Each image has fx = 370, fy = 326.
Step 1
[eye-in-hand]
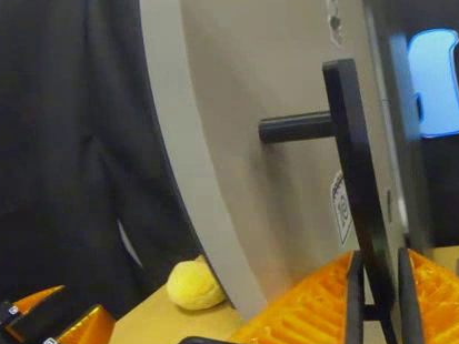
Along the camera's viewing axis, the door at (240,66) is 11 cm out.
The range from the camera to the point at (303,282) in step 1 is 12 cm.
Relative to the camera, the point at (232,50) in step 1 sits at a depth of 10 cm.
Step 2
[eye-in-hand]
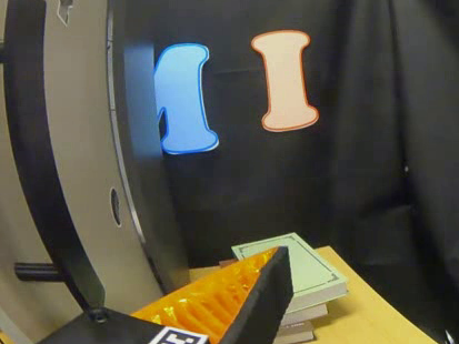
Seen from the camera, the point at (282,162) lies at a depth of 96 cm.
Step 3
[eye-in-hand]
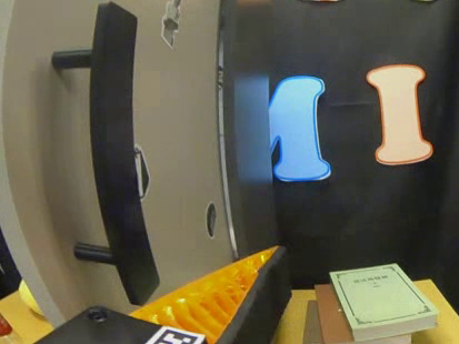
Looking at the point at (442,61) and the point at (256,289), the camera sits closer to the point at (256,289).
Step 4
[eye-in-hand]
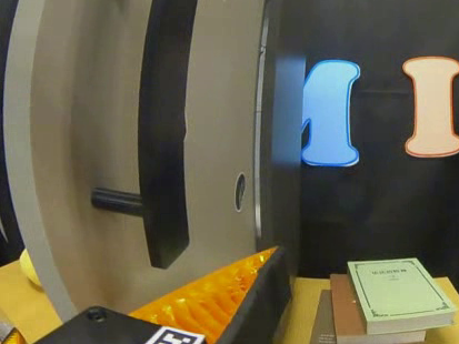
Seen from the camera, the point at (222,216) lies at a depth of 31 cm.
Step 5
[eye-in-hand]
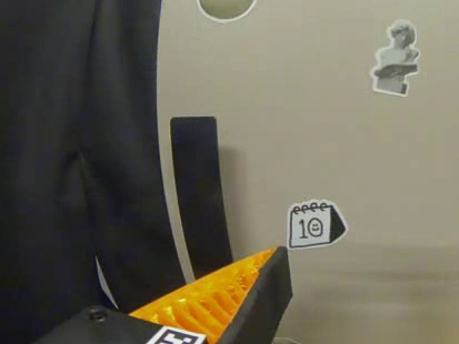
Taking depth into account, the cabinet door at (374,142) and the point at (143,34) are 79 cm apart.
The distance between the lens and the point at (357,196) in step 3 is 89 cm.
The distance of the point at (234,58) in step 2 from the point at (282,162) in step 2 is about 34 cm.
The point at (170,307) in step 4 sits 11 cm from the camera.
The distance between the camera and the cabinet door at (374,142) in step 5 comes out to 23 cm.
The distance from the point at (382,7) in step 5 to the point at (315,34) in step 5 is 6 cm.
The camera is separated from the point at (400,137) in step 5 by 23 cm.
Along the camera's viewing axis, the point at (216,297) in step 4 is 12 cm out.
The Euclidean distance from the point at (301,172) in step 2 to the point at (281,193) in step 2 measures 9 cm.
